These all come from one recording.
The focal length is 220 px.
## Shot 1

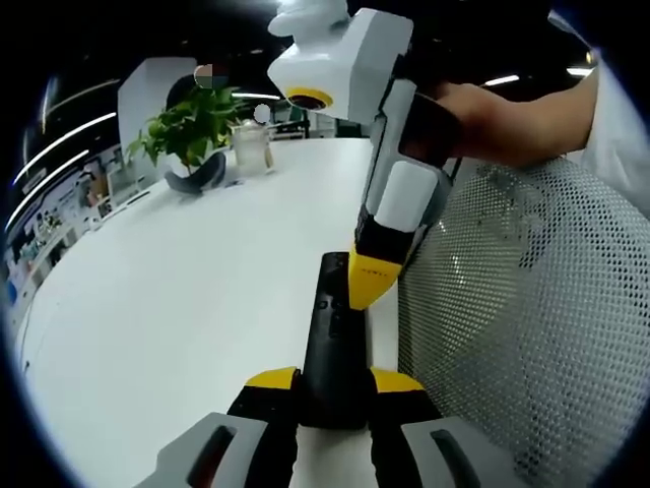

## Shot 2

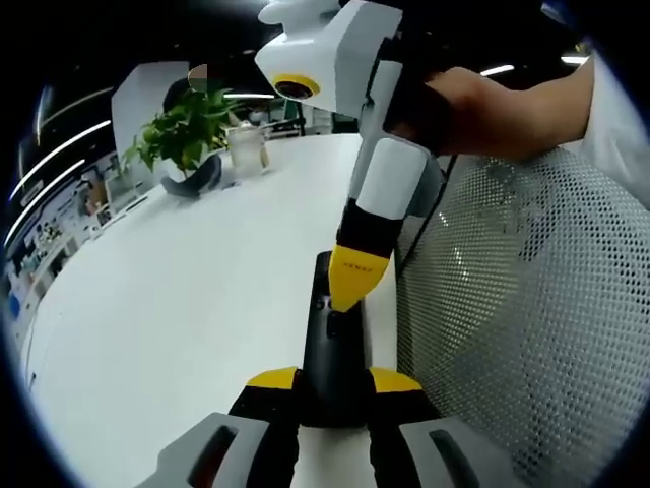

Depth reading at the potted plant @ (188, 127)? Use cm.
37.7
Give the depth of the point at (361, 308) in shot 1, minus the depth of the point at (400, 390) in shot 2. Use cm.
6.2
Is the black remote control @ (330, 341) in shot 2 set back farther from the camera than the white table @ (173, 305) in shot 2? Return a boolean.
false
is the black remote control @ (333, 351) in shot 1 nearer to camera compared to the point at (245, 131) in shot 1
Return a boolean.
true
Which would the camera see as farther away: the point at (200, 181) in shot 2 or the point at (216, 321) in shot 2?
point at (200, 181) in shot 2
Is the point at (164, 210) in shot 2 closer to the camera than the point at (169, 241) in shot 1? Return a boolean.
false
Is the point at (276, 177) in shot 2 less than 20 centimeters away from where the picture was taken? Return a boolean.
false
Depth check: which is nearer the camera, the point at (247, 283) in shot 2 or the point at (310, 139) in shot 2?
point at (247, 283) in shot 2
